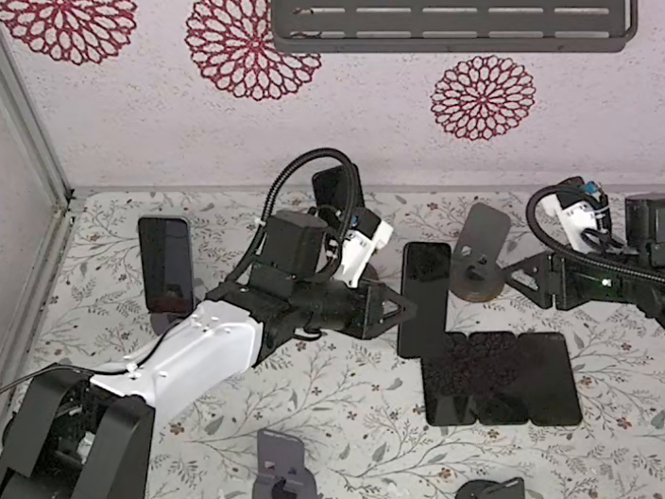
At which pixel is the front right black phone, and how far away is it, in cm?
(551, 394), 98.1 cm
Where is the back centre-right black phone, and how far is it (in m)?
(552, 393), 0.982 m
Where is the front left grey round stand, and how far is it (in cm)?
(285, 490), 84.7 cm
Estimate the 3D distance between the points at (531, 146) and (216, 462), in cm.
73.5
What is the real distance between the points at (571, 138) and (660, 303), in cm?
60.3
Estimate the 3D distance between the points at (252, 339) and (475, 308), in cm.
51.8
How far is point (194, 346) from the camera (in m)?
0.591
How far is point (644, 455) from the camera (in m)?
0.931
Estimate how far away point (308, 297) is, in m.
0.766
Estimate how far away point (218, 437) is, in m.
0.950
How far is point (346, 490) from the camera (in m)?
0.901
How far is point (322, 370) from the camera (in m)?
1.016
